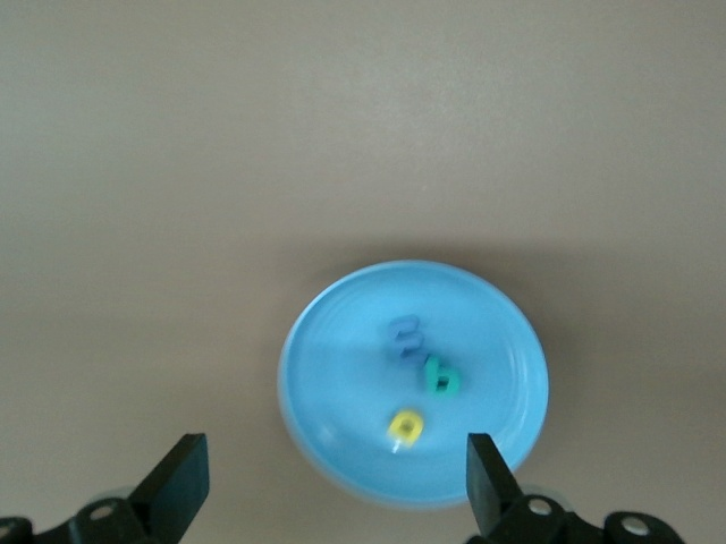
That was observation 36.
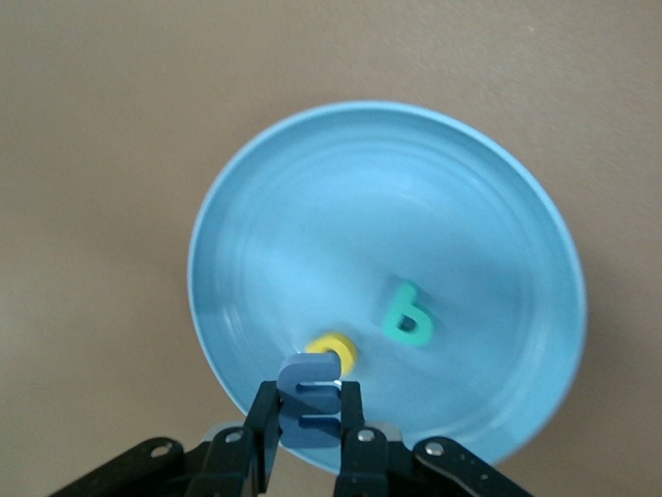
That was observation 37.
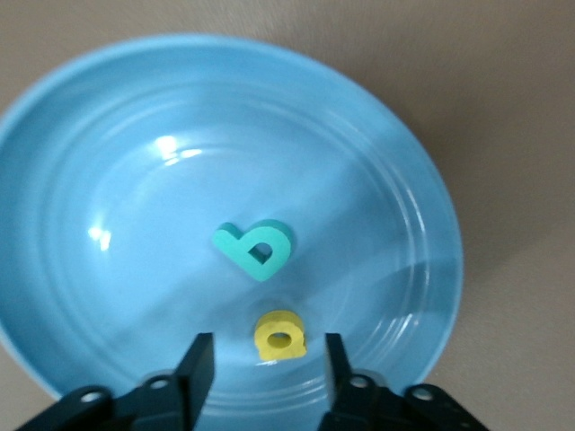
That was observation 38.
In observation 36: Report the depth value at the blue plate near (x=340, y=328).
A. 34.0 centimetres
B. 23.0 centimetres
A
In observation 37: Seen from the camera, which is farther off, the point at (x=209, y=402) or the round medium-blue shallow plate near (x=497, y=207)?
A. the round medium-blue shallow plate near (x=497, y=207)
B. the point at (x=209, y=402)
B
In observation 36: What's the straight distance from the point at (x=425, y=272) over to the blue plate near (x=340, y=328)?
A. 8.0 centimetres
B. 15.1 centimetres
A
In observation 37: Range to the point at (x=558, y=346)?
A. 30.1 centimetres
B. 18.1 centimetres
B
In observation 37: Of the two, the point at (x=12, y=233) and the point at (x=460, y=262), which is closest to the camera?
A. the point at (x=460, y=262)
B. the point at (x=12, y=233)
A
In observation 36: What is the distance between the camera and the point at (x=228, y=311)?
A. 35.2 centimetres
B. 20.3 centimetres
A
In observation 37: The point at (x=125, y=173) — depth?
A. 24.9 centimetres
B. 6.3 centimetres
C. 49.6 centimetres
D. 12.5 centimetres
A
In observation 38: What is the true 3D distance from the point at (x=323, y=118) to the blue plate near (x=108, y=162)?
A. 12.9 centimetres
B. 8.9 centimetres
B
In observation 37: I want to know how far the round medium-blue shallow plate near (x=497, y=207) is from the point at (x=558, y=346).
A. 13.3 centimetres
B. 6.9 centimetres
B
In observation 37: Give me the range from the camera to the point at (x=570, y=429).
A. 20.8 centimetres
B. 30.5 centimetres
A
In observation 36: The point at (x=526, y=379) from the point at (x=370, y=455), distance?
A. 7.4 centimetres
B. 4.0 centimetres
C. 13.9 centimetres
C
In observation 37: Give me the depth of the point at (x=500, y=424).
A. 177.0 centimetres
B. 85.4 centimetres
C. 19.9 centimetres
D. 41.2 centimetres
C
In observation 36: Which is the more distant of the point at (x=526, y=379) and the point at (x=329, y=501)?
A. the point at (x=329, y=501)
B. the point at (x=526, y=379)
A
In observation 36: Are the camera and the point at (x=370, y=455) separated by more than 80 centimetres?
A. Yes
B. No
B
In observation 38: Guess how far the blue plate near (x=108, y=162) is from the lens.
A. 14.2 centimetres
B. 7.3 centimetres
A
